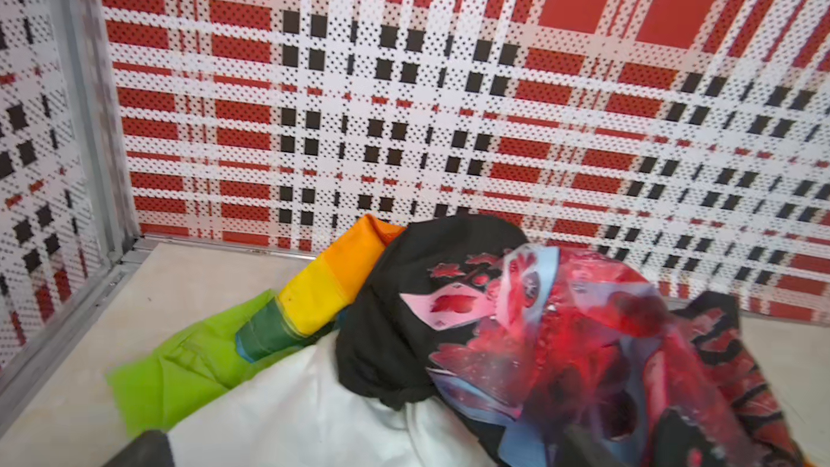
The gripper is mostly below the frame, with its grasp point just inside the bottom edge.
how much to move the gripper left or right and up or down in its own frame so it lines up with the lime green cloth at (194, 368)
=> left by 143mm, down by 173mm
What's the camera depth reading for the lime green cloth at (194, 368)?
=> 348mm
